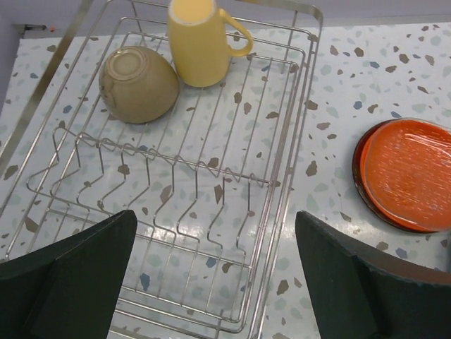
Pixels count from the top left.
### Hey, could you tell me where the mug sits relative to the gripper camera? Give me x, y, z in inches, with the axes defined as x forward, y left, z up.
[12.8, 1.4, 6.0]

